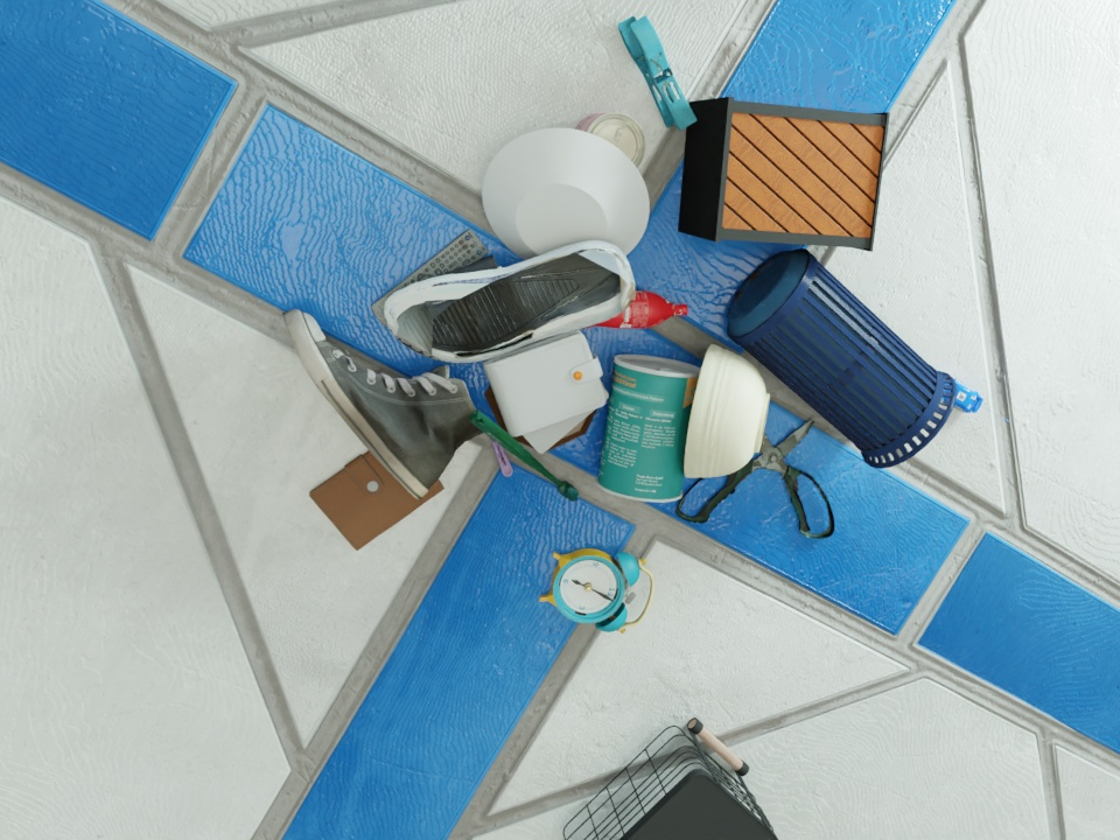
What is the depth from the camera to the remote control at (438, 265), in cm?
113.8
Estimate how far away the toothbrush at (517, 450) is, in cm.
117.2
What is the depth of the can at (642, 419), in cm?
119.5
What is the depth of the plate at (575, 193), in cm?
109.8
